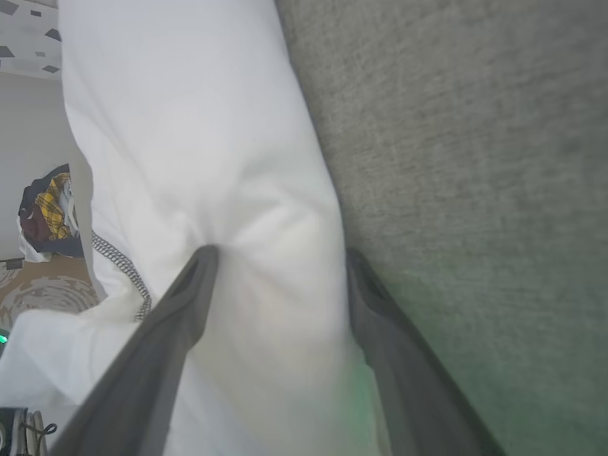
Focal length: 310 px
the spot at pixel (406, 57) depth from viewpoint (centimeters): 7.7
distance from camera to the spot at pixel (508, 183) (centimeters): 7.2
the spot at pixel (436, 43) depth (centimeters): 7.2
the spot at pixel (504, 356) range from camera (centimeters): 8.4
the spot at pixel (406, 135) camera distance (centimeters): 8.4
